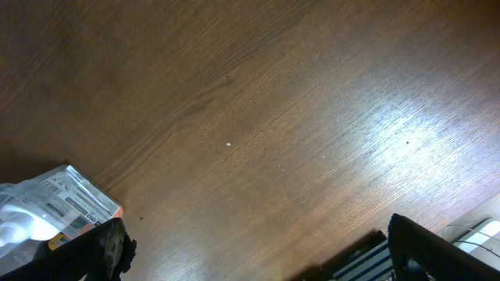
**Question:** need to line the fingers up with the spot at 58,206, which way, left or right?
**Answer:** Left.

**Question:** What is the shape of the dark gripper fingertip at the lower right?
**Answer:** It is a tapered, wedge-like shape.

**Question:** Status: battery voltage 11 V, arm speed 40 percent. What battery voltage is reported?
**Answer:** 11 V.

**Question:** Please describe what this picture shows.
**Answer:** The picture shows a dark brown wooden surface with a clear plastic item at the left edge, a dark ridged object at the bottom, and two black gripper fingertips at the lower corners.

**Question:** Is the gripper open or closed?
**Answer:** Open.

